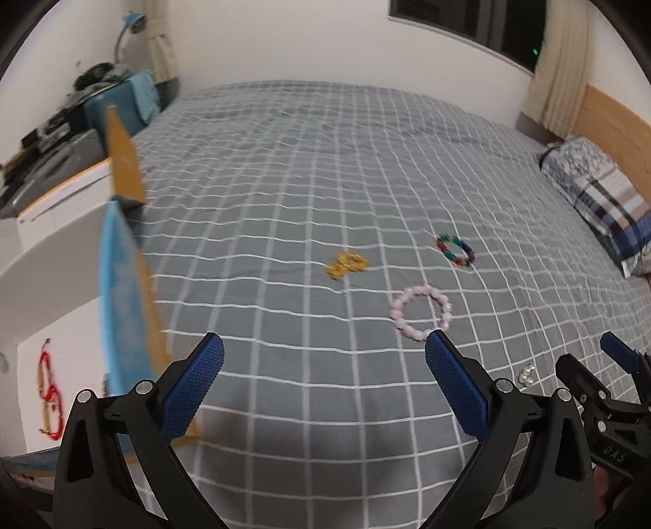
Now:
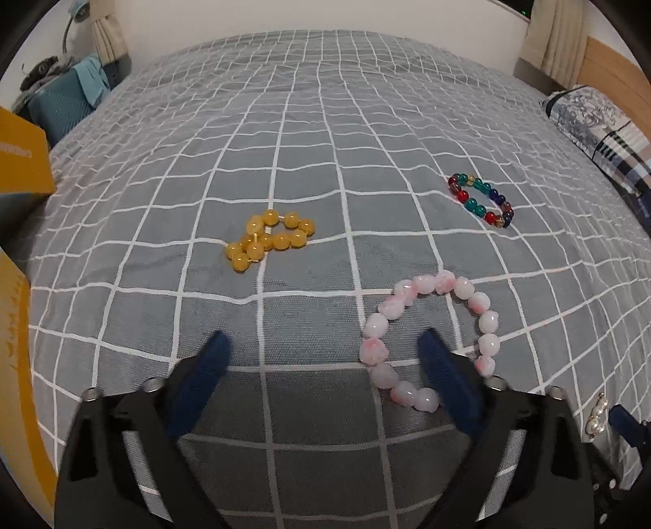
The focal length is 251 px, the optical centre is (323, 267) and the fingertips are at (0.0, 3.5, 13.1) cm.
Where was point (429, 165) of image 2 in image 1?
[427, 229]
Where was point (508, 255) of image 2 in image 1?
[464, 281]
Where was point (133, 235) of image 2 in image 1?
[264, 253]
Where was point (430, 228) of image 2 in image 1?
[423, 266]
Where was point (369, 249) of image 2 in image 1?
[394, 273]
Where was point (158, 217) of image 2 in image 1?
[279, 245]
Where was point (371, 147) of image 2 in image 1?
[395, 216]
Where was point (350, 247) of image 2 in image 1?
[386, 273]
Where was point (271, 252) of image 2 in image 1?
[349, 272]
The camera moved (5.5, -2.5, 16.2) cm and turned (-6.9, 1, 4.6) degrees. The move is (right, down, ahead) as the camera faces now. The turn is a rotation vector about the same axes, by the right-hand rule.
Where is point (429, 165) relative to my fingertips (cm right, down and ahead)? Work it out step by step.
In image 1: (427, 229)
Lens distortion: too large to triangulate
Estimated depth ≈ 19.8 cm
Right of the camera ≈ 9.6 cm
Down from the camera ≈ -9.2 cm
Offset = (right, down, depth) - fingertips = (9.6, -9.2, 19.8) - (0.0, 3.5, 13.1) = (9.6, -12.7, 6.7) cm
Between the fingers? no
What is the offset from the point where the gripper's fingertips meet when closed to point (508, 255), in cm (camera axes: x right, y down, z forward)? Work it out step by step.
In image 1: (464, 281)
Lens distortion: too large to triangulate
Estimated depth ≈ 14.0 cm
Right of the camera ≈ 12.9 cm
Down from the camera ≈ -0.8 cm
Offset = (right, down, depth) - fingertips = (12.9, -0.8, 14.0) - (0.0, 3.5, 13.1) = (12.9, -4.3, 0.9) cm
Between the fingers? no
